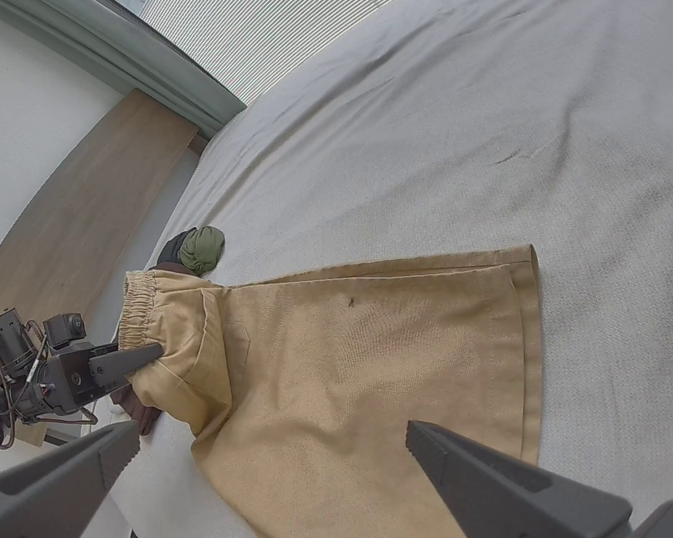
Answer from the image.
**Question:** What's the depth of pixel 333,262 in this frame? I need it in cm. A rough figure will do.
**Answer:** Pixel 333,262 sits about 32 cm away.

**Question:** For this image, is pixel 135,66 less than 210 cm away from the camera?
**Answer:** Yes.

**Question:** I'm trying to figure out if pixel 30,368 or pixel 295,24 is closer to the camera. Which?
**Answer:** Pixel 30,368 is closest.

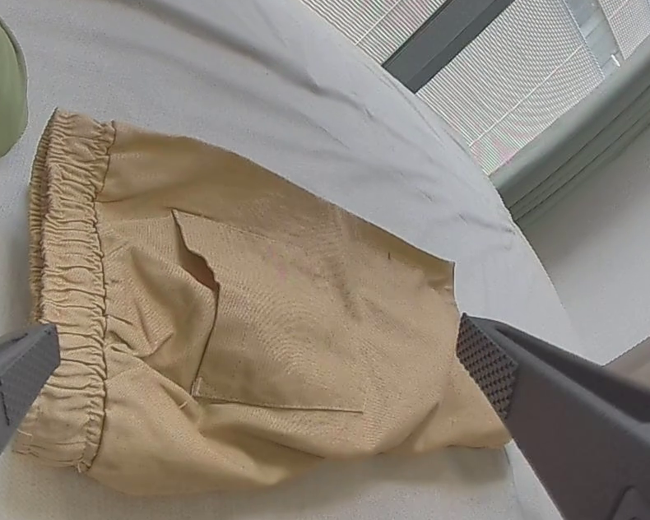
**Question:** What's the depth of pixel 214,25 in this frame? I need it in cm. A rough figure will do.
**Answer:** Pixel 214,25 sits about 45 cm away.

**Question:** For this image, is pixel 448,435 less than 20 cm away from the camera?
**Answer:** No.

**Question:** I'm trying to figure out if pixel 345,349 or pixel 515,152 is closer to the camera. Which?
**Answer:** Pixel 345,349 is closest.

